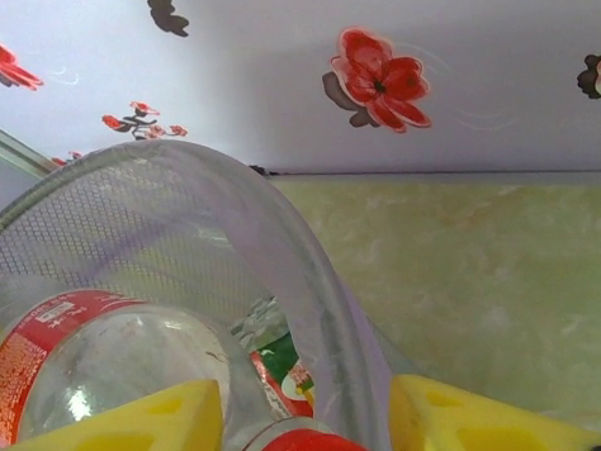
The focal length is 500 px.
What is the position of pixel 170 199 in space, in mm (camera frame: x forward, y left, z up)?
(227, 60, 12)

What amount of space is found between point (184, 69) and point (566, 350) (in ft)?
1.249

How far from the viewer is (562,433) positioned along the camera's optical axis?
6.8cm

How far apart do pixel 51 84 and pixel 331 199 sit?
337 millimetres

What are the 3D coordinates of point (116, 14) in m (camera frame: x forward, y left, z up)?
(0.397, 0.152, 0.174)

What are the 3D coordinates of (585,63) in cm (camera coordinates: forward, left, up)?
(30.8, -18.0, 10.2)

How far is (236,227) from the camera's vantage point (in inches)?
6.66

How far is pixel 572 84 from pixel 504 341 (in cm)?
18.7

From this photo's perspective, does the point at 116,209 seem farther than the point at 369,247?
No

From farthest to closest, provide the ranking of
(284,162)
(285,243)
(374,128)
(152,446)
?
(284,162), (374,128), (285,243), (152,446)

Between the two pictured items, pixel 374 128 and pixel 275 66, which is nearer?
pixel 275 66

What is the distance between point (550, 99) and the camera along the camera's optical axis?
34.4cm

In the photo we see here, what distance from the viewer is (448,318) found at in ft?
1.293

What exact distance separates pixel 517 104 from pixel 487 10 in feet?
0.296

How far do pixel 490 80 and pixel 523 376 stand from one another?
0.691 feet

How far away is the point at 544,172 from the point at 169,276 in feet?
1.033

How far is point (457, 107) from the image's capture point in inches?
14.95

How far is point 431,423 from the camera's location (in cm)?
7.2

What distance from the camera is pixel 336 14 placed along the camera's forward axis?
331mm

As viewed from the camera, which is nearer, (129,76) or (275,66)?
(275,66)

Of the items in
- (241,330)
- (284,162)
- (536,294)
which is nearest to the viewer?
(241,330)

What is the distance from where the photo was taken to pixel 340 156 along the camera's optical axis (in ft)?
1.625

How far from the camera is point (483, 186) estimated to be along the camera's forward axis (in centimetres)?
42.7
